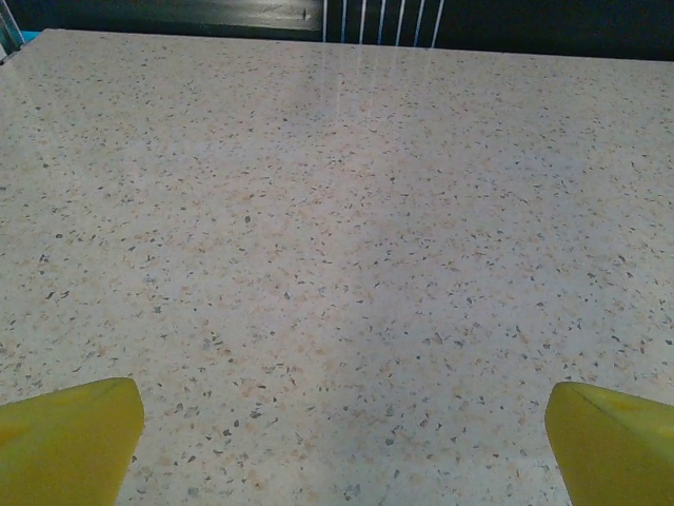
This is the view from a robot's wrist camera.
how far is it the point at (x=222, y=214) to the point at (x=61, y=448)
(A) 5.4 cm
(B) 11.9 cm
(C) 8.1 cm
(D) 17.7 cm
D
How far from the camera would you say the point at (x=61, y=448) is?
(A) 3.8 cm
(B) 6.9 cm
B
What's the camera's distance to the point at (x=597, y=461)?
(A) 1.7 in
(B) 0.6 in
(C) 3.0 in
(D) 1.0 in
C
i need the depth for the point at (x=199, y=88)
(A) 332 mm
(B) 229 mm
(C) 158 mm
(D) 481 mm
A
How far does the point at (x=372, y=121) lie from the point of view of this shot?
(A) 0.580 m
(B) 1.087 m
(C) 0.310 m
C
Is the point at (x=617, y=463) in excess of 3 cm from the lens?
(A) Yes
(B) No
A
